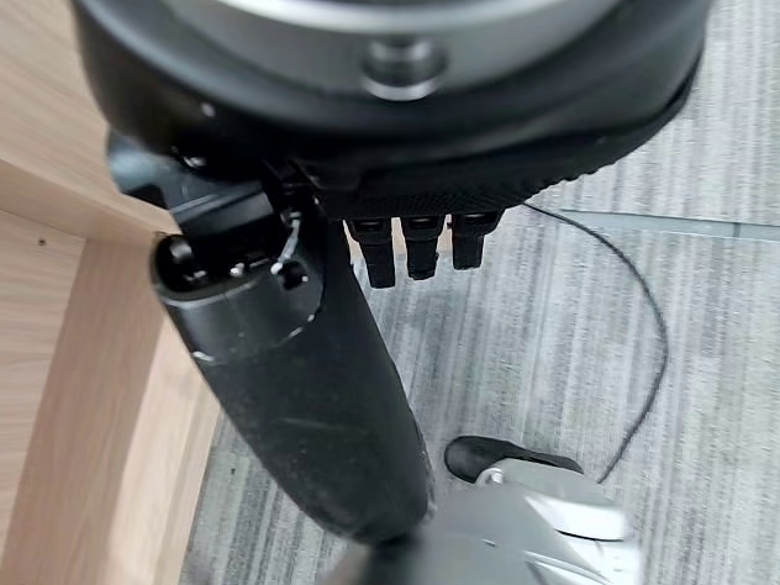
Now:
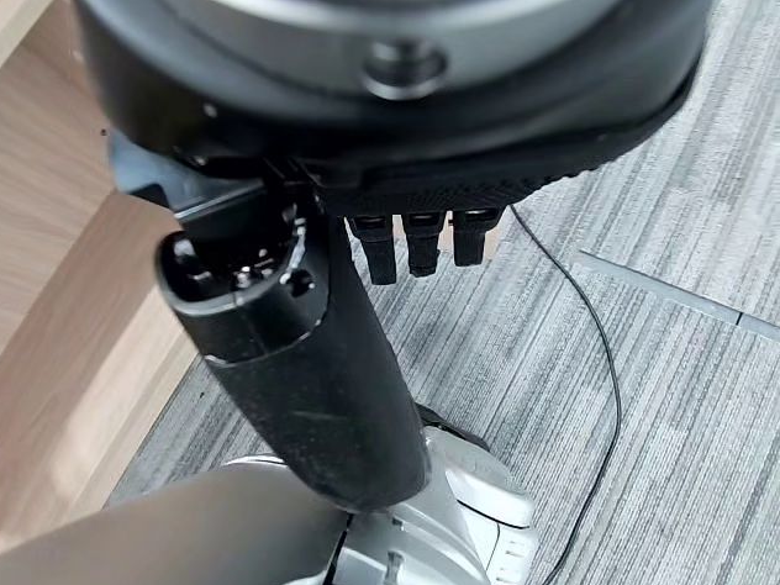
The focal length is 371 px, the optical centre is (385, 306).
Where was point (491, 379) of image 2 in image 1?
[516, 364]
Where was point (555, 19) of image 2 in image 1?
on the gripper
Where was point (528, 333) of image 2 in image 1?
[538, 307]
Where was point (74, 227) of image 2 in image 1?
[43, 346]
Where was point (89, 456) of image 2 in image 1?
[141, 571]
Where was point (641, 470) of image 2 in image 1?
[688, 408]
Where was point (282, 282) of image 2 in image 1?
moved
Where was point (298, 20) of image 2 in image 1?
on the gripper
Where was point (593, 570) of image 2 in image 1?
[671, 519]
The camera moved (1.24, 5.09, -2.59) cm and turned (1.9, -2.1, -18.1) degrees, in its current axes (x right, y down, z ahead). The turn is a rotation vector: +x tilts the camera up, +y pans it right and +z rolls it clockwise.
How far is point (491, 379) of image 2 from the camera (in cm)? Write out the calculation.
In image 1: (516, 364)
Lens distortion: small
With the camera's turn undone = (516, 364) rotated by (-1.9, 2.1, 18.1) degrees = (505, 418)
Shift in y = 418 - 379 = 39 px
Pixels from centre = 418 - 306 = 112 px
Depth = (focal length * move down - pixels from centre * move ahead) / shift = (371 * 5.09 - 112 * (-2.59)) / 39 = (1888.39 - (-290.08)) / 39 = 2178.47 / 39 = 55.9 cm
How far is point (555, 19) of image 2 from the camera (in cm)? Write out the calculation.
In image 1: it moves with the camera, so can't triangulate
Estimated depth ~ 3.9 cm
